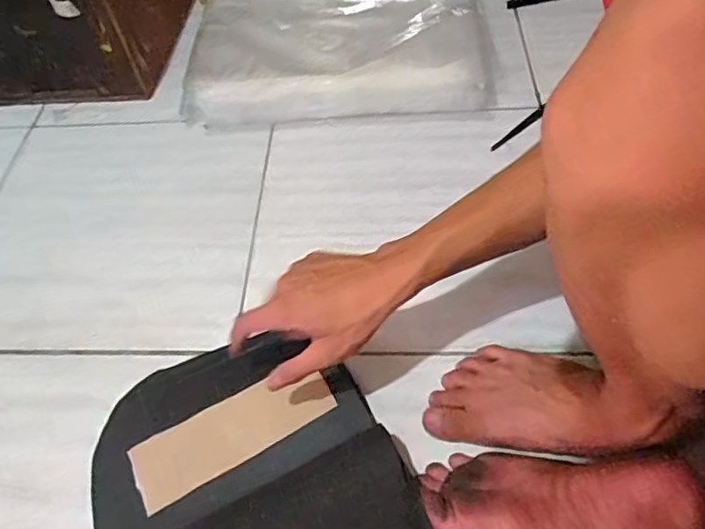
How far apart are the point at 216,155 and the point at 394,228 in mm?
289

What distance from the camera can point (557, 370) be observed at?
1.854ft

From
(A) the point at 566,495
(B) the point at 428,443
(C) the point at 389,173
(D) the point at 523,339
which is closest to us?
(A) the point at 566,495

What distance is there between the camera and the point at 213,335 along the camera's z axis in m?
0.658

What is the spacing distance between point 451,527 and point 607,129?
1.269ft

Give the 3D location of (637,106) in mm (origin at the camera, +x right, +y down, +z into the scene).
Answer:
(96, -53, 195)

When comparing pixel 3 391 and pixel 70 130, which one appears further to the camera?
pixel 70 130

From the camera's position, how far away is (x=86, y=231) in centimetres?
76.8

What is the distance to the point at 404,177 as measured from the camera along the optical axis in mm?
783

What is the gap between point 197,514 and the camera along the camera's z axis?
0.517 metres

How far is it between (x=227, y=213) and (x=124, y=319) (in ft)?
0.626

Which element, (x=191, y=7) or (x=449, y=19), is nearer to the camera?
(x=449, y=19)

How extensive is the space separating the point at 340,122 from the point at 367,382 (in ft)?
1.294

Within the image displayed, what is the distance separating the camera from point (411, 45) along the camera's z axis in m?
0.850

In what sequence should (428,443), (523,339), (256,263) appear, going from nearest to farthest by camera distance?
(428,443) < (523,339) < (256,263)

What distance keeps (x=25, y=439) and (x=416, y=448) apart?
1.307 feet

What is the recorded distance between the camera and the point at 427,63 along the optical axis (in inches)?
32.59

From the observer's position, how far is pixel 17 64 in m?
0.973

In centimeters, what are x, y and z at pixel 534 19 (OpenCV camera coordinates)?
(28.7, -38.7, 90.7)

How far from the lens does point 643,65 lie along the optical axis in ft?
0.631

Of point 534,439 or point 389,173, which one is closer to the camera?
point 534,439

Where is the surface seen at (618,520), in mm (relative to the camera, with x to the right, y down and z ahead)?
(208, 200, 474)

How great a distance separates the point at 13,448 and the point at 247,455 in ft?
0.831
